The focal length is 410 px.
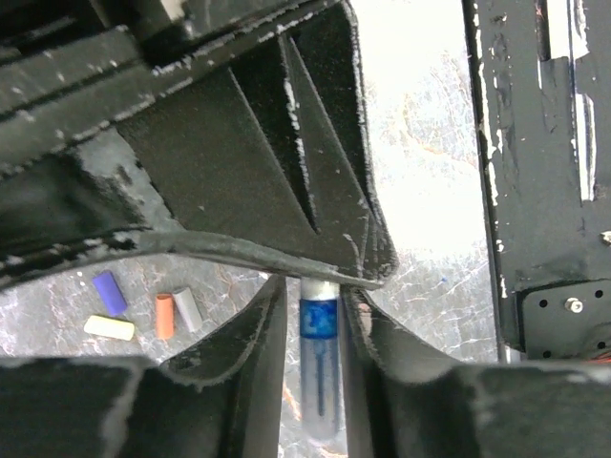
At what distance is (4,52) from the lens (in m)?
0.072

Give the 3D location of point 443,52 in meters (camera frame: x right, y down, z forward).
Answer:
(0.090, -0.115, 0.267)

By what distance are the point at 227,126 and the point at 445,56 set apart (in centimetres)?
23.2

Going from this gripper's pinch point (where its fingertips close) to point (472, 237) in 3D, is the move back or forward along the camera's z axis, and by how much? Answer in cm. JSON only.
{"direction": "forward", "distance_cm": 13.9}

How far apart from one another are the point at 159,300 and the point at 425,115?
0.726ft

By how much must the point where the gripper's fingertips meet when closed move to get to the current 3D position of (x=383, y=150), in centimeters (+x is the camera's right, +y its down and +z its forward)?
(5.0, -7.2, 12.9)

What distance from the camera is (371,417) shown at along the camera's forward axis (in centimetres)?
6.5

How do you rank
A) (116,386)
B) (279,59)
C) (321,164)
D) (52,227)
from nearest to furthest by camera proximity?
(116,386) → (52,227) → (279,59) → (321,164)

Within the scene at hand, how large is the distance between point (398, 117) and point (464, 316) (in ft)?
0.496

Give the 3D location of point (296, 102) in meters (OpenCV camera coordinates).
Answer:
(-0.002, -0.026, 0.086)

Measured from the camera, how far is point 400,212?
0.286 meters

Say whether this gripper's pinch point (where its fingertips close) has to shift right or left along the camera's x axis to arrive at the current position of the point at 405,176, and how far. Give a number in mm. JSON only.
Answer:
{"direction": "right", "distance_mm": 66}

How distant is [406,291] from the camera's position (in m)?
0.296

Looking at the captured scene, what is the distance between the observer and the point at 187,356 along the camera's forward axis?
80 mm

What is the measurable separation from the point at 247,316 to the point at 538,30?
276 millimetres

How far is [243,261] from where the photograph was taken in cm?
8.5

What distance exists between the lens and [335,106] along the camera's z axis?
10.3 cm

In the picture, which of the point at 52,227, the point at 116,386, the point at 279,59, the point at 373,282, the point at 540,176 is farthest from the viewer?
the point at 540,176

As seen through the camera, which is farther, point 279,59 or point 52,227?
point 279,59

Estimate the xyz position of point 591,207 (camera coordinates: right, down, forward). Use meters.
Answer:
(0.199, -0.015, 0.280)

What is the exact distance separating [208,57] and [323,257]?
0.187ft

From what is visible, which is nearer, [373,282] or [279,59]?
[279,59]

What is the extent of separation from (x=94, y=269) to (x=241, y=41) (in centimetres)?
27.5

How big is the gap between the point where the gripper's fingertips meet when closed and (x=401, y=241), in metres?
0.156

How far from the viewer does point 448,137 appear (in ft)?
0.907

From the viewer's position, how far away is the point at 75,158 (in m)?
0.057

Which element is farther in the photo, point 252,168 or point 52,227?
point 252,168
